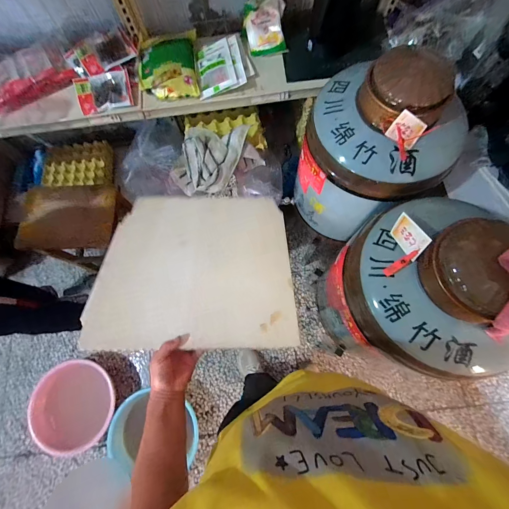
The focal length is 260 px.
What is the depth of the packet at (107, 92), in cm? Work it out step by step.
Endpoints: (77, 98), (131, 86)
True span ≈ 18.1 cm
Span in the image = sqrt((131 - 77)^2 + (98 - 86)^2) = 55 px
Depth = focal length * true span / span in the image = 260 * 18.1 / 55 = 85.6 cm
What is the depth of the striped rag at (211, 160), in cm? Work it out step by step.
Endpoints: (176, 163), (264, 163)
True span ≈ 30.6 cm
Span in the image = 264 - 176 = 88 px
Depth = focal length * true span / span in the image = 260 * 30.6 / 88 = 90.4 cm
